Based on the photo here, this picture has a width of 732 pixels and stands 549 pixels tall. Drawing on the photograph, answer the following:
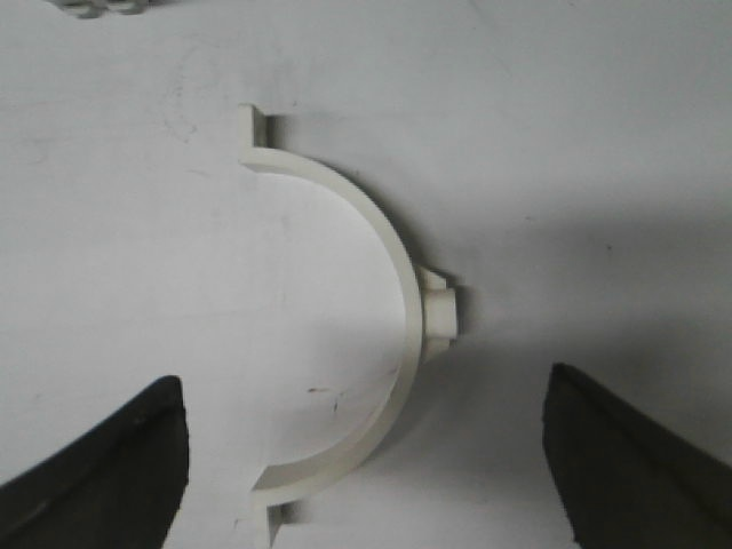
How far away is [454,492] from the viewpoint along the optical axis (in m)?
0.209

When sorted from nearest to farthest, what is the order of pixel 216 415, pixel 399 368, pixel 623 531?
pixel 623 531, pixel 399 368, pixel 216 415

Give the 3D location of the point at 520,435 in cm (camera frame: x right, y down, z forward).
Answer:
(5.8, 6.4, 20.8)

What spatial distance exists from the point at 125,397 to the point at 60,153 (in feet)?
0.323

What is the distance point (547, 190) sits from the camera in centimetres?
20.8

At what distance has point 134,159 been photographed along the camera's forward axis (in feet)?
0.723

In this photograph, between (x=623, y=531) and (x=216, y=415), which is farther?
(x=216, y=415)

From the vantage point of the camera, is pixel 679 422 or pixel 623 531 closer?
pixel 623 531

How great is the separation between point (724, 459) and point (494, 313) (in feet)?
0.312

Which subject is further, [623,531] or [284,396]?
[284,396]

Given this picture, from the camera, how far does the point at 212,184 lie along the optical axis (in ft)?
0.715

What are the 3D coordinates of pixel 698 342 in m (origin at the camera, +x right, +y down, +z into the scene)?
(0.120, 0.029, 0.203)

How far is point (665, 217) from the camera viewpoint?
205 millimetres

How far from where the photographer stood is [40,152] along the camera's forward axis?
0.732 ft

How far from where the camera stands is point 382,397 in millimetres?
212

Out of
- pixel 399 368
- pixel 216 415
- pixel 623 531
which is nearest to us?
pixel 623 531

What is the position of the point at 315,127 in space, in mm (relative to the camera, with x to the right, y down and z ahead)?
(-18, -51, 215)

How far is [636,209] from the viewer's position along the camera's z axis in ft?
0.675

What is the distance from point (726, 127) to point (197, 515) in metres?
0.242

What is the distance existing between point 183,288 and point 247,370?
1.57 inches

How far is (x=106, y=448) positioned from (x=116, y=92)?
0.576 ft

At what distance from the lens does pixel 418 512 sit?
21.0cm

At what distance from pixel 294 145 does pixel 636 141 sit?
12.6cm
